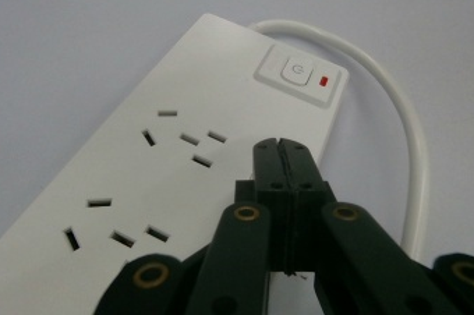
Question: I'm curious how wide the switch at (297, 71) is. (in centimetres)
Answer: I'd estimate 1.3 cm.

